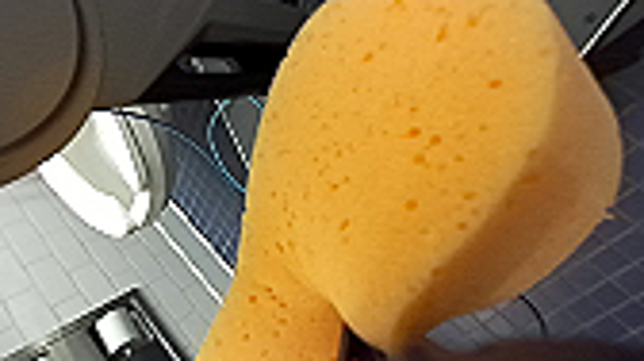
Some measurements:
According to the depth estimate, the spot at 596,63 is 35.3 cm from the camera.
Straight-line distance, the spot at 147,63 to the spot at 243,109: 42.1 cm.
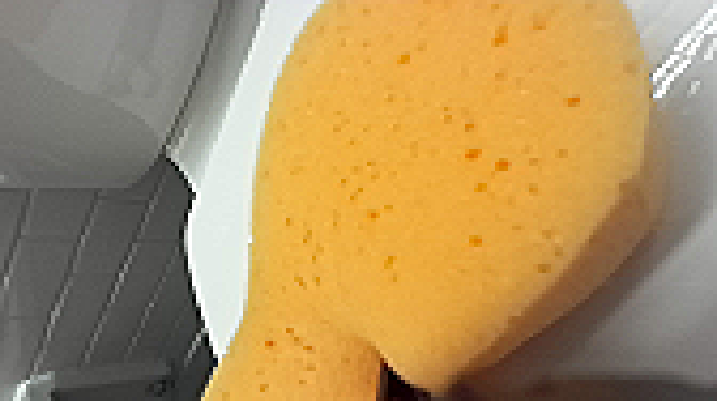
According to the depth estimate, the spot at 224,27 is 34.1 cm from the camera.
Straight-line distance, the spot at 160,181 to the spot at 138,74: 31.9 cm.
